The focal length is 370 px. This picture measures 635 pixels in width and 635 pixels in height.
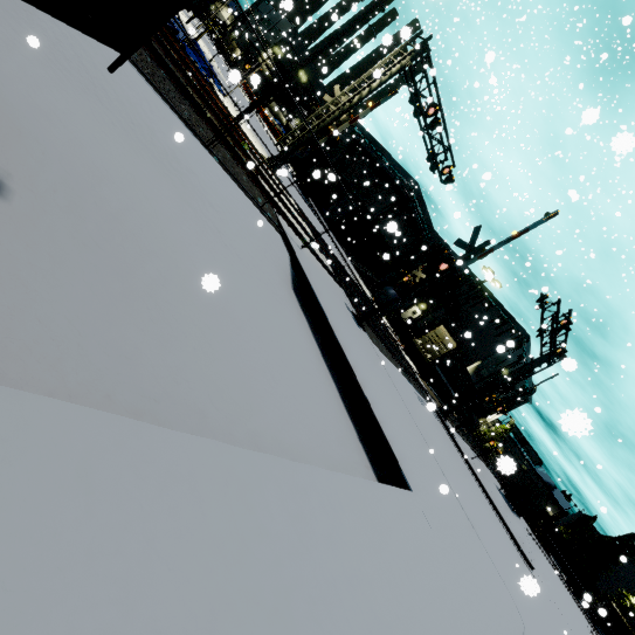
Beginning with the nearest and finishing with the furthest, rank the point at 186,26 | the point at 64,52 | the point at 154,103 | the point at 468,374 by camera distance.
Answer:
the point at 64,52
the point at 154,103
the point at 186,26
the point at 468,374

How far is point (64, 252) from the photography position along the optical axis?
2692 millimetres

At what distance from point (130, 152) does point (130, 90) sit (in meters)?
1.52

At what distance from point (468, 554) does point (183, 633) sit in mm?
7588

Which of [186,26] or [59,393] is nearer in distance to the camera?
[59,393]

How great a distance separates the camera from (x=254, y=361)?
15.5ft

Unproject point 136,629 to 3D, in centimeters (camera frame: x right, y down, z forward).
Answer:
(-64, 109, 130)

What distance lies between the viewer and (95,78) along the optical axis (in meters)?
4.99

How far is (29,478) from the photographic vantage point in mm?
1251

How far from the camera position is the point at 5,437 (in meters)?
1.25

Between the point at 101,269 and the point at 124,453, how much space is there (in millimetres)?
1894

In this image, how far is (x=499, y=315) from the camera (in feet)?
205

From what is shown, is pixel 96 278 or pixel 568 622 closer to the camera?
pixel 96 278

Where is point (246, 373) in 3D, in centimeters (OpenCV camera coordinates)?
(-84, 65, 433)

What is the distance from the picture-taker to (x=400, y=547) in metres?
4.22

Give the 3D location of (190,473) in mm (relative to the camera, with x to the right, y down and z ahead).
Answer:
(-683, 824, 1975)

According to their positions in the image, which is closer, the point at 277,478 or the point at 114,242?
the point at 277,478

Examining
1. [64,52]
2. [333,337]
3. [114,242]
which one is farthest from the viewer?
[333,337]

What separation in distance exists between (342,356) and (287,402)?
123 inches

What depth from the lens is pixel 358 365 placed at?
8510 millimetres

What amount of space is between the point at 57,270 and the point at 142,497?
5.94ft

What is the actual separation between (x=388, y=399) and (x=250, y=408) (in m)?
6.31

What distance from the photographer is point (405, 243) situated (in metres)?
49.2
